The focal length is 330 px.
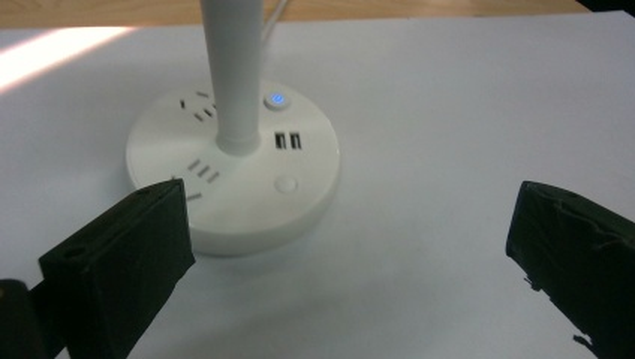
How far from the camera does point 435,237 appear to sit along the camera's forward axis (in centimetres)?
20.1

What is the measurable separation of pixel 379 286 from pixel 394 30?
27.2 cm

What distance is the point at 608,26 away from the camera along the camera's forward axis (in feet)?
1.43

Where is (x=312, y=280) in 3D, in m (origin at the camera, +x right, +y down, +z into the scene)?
(-0.003, 0.054, 0.173)

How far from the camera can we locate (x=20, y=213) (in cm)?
16.8

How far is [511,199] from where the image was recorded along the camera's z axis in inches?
9.07

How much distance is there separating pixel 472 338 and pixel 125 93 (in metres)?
0.27

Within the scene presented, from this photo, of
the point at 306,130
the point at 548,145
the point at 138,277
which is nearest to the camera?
the point at 138,277

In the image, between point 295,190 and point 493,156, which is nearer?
point 295,190

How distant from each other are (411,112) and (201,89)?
16.2 cm

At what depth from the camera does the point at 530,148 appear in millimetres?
266

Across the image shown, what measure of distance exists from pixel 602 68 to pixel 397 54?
253 mm

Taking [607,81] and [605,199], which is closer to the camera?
[605,199]

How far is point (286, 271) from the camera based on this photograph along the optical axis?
0.569 feet

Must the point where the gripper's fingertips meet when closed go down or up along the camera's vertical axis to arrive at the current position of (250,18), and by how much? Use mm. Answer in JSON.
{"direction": "up", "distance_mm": 67}

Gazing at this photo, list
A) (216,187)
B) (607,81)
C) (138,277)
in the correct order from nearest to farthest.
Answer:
(138,277) → (216,187) → (607,81)

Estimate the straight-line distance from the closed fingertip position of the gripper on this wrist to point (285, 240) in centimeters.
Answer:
6.7

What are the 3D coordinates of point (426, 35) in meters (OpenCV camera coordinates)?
(0.115, -0.154, 0.344)

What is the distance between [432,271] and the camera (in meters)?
0.19

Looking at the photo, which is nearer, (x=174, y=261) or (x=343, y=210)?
(x=174, y=261)

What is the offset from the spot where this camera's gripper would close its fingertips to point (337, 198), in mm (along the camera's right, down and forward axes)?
(3, 4, 92)

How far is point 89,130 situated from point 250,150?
114mm

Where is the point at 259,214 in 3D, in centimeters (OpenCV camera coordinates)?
(-2.8, 1.7, 15.7)

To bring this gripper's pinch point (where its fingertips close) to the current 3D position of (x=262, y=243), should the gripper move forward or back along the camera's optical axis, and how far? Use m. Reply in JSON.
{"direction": "forward", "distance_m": 0.051}

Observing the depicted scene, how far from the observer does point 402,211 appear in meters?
0.21

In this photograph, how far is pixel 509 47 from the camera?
0.36m

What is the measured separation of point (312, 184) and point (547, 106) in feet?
0.88
